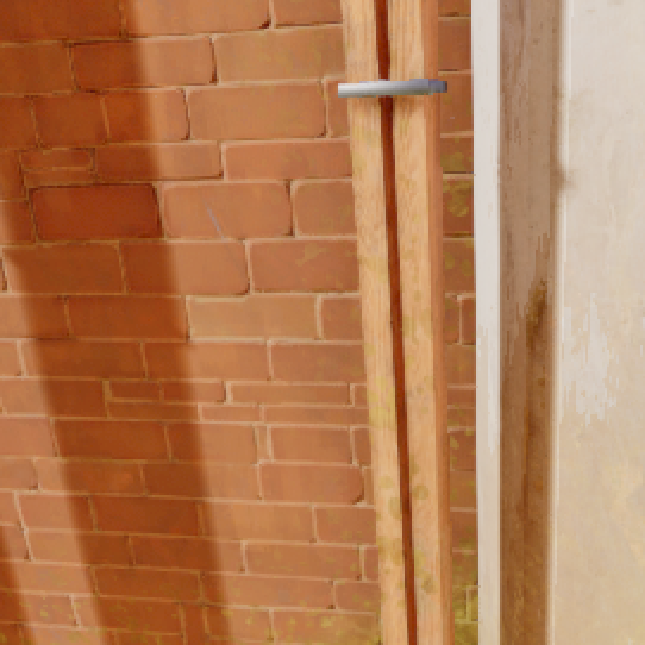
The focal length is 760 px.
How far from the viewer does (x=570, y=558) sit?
1442 millimetres

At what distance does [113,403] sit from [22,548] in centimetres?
61

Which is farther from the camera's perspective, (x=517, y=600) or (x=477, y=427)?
(x=477, y=427)

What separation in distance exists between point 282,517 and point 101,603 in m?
0.68

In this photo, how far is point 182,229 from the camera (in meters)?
1.89

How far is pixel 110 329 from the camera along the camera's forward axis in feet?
6.65

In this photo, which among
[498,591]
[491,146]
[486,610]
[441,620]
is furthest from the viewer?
[486,610]

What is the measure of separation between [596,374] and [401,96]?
594mm

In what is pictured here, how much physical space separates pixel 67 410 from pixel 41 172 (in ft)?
2.04

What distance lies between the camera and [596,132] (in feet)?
4.00

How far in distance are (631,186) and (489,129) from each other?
381 millimetres

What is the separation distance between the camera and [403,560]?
1.40 m

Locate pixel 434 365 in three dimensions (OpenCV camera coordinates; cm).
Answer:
(20, 8, 129)

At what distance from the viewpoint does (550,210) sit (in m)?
1.30

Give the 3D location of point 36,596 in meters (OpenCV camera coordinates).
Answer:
(-0.85, 0.84, 2.37)

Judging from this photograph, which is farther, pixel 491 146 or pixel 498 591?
pixel 498 591

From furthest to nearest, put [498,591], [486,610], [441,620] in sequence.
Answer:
[486,610]
[498,591]
[441,620]

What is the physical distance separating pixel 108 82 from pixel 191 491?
1.04 meters

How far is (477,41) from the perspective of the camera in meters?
1.56

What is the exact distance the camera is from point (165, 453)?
2092 mm

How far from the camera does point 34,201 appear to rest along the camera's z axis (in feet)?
6.49

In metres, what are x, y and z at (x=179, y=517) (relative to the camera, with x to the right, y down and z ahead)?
(-0.38, 0.55, 2.14)

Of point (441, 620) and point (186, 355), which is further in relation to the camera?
point (186, 355)
